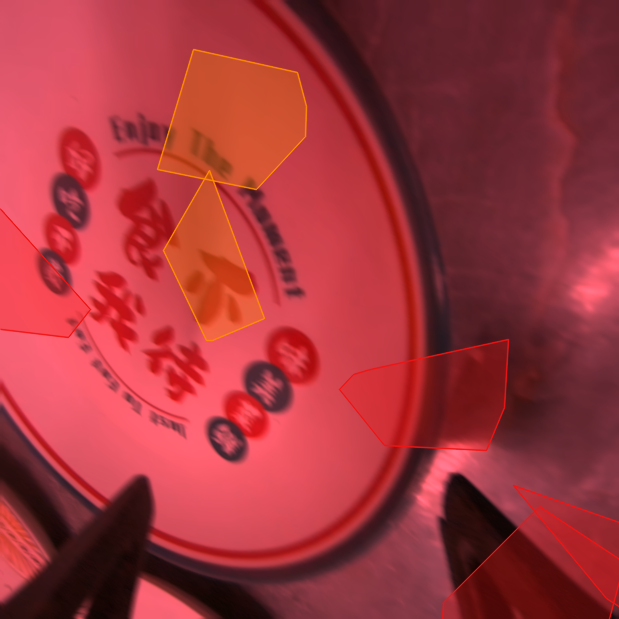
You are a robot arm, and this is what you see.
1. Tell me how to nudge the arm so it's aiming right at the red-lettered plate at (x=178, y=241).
It needs 0.036 meters left and 0.053 meters up.
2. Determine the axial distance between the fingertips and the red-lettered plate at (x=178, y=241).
About 0.048 meters along the axis.
